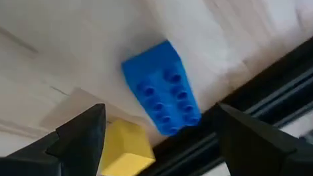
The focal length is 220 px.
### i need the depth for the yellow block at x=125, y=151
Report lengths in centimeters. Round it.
15

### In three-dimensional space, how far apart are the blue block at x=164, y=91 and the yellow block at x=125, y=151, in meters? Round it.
0.05

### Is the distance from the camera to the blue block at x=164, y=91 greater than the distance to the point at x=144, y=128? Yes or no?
No.

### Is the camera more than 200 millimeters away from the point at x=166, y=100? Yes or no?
No.

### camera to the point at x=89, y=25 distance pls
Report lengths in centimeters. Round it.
10

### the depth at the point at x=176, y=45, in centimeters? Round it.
13

